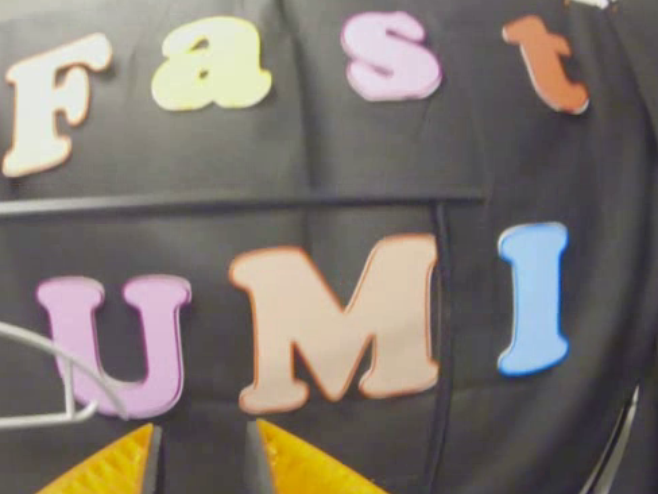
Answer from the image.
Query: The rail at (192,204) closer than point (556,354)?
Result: Yes
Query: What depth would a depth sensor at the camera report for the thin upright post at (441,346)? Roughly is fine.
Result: 424 mm
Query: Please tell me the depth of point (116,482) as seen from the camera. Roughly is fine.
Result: 92 mm
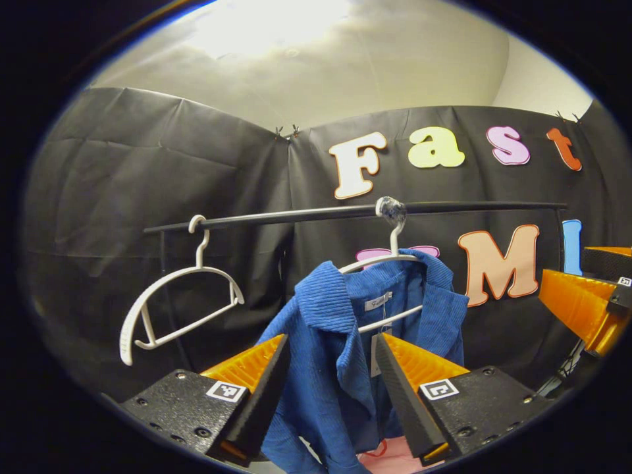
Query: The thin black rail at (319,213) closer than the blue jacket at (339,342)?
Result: No
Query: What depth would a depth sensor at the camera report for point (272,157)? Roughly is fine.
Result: 988 mm
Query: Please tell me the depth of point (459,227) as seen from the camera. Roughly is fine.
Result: 580 mm
